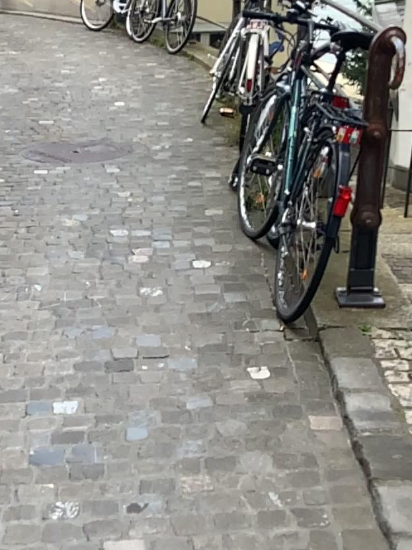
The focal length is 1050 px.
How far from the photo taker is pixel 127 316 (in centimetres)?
386

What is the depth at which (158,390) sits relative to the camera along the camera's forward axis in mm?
3261

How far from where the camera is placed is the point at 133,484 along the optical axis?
2726 millimetres

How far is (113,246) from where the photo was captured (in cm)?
467

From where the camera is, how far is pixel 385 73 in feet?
11.6

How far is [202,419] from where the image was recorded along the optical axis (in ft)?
10.1

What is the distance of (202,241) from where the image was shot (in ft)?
15.6

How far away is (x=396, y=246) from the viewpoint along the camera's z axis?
15.6ft
